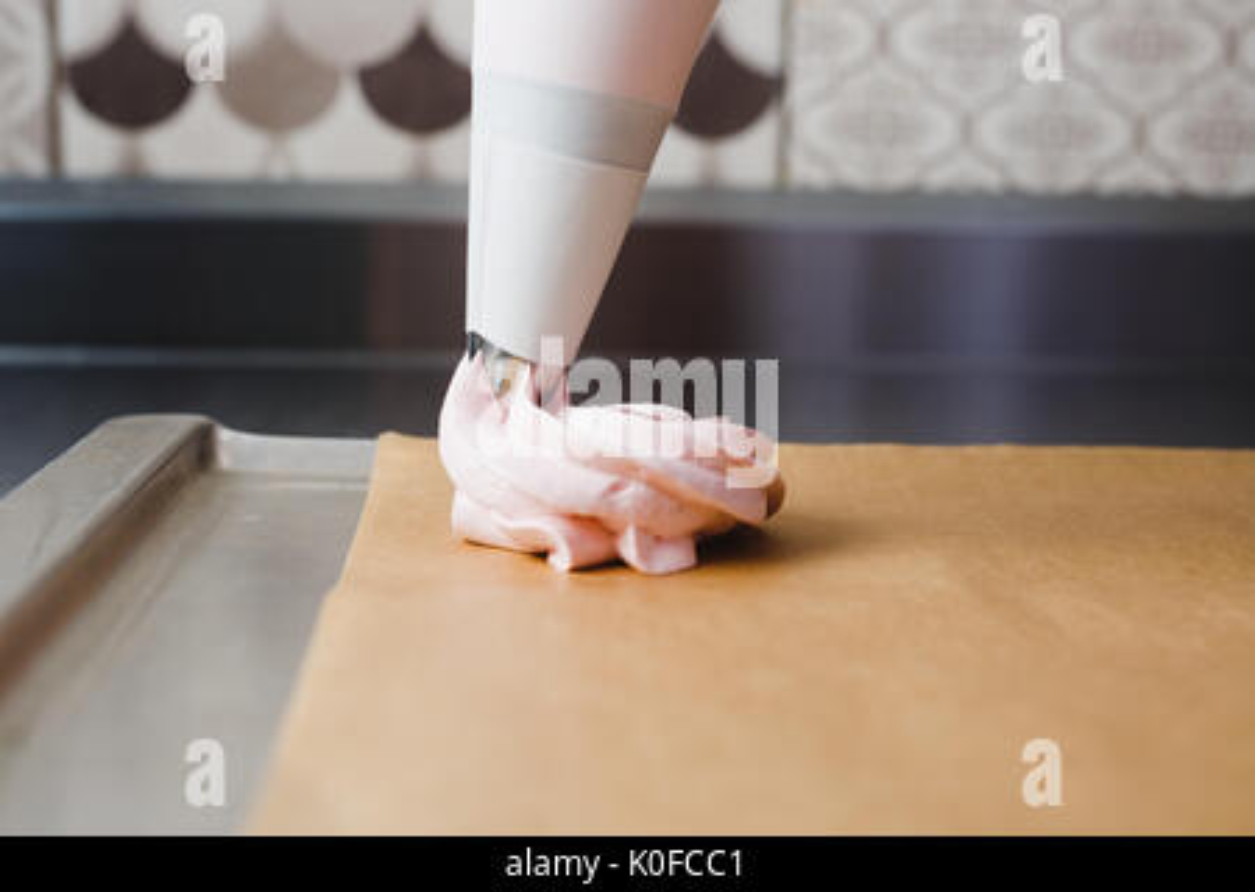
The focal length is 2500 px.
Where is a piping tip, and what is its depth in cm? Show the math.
Position in the image: (514, 372)
Endpoints: (467, 344), (556, 394)
Size in the image = √((556 - 467)² + (394 - 344)²) = 102 px
Actual size ≈ 2.1 cm
Depth = focal length × actual size / size in the image = 2500 × 2.1 / 102 = 51.5 cm
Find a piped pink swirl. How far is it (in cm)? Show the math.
Position in the image: (598, 478)
Endpoints: (442, 458), (782, 500)
Size in the image = √((782 - 442)² + (500 - 458)²) = 343 px
Actual size ≈ 6.8 cm
Depth = focal length × actual size / size in the image = 2500 × 6.8 / 343 = 49.6 cm
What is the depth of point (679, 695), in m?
0.43
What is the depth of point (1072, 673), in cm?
44.2
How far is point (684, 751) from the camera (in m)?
0.40
